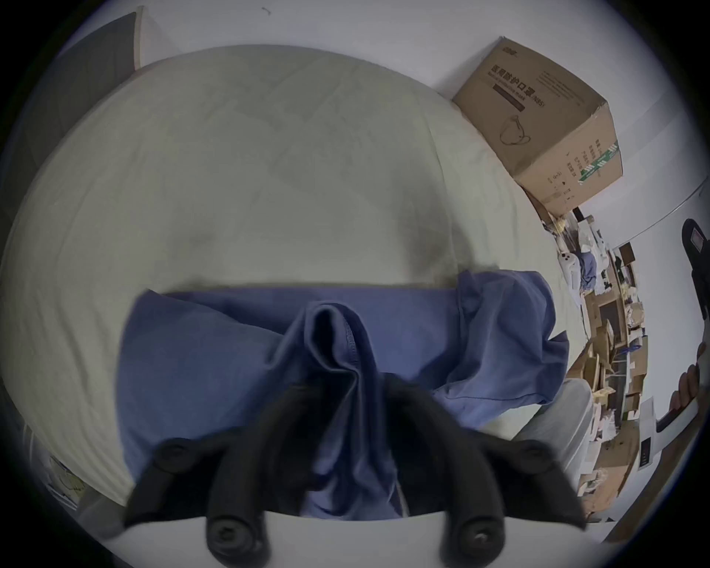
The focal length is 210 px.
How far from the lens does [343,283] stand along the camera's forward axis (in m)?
0.17

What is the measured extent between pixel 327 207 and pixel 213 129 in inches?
7.49

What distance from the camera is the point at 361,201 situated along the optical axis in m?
0.20

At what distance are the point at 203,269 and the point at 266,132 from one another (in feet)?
0.60

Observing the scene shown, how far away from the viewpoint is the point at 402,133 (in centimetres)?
29.6

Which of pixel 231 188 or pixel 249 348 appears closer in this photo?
pixel 249 348

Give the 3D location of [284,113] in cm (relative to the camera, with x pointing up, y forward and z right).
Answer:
(23.8, 21.7, -9.8)

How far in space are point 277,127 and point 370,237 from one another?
19.1 centimetres

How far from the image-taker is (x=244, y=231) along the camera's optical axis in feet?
0.50

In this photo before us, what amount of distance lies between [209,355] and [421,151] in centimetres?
38.3

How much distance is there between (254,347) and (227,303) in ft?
0.13

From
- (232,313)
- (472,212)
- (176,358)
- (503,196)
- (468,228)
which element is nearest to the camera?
(176,358)

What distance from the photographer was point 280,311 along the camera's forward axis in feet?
0.44

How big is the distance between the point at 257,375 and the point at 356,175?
215mm

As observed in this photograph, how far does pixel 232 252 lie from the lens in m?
0.14

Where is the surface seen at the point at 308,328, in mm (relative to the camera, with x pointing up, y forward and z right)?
(-24, 114, -26)

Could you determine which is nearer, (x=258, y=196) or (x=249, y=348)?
(x=249, y=348)

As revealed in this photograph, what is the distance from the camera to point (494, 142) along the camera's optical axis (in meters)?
0.55

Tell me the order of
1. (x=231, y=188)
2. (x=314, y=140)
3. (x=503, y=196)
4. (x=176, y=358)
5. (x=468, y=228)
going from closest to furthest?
1. (x=176, y=358)
2. (x=231, y=188)
3. (x=314, y=140)
4. (x=468, y=228)
5. (x=503, y=196)

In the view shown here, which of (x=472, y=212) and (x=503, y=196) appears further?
(x=503, y=196)

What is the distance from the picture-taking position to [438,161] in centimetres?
30.3

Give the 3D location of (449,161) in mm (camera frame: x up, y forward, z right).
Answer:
(228, 321, 174)

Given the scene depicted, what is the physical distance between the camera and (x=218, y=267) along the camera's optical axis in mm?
136
